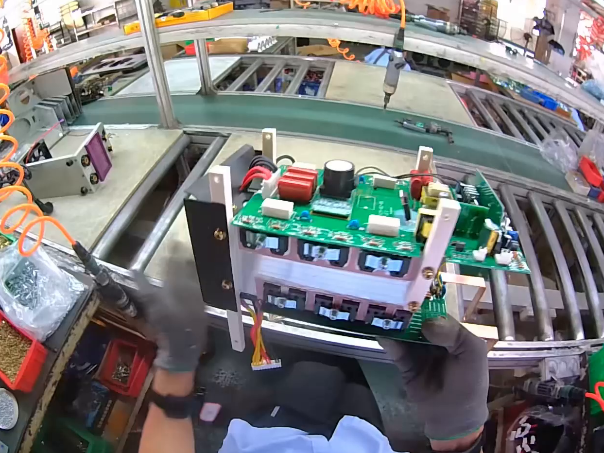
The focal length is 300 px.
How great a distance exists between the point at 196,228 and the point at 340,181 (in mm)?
121

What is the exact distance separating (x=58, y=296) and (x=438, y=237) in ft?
2.361

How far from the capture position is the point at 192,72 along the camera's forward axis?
4.187 ft

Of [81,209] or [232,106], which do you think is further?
[232,106]

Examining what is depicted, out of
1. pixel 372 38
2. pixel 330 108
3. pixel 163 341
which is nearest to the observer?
pixel 163 341

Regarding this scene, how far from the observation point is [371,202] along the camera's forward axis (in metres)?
0.250

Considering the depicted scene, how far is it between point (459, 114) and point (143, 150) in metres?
1.405

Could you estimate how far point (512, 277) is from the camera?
1390 mm

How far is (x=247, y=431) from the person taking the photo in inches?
17.60

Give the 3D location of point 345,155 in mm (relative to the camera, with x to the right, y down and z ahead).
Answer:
(132, -212, 879)

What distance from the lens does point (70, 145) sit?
0.942 m

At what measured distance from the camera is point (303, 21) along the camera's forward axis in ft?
2.338

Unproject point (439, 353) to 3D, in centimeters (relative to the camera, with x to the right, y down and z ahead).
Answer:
(13.4, 12.1, 24.7)

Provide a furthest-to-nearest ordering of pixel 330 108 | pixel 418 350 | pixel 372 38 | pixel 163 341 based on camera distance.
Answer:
pixel 330 108
pixel 372 38
pixel 163 341
pixel 418 350

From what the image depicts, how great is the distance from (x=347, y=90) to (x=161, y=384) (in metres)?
1.357

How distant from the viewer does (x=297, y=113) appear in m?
1.139

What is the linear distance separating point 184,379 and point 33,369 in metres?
0.382

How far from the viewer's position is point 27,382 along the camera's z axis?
0.336m

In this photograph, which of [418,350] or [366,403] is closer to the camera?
[418,350]

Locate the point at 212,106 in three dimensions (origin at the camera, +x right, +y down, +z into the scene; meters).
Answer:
(-0.390, -0.534, 1.214)

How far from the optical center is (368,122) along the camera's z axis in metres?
1.083

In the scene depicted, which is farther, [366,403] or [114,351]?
[114,351]

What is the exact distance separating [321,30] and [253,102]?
0.573 m
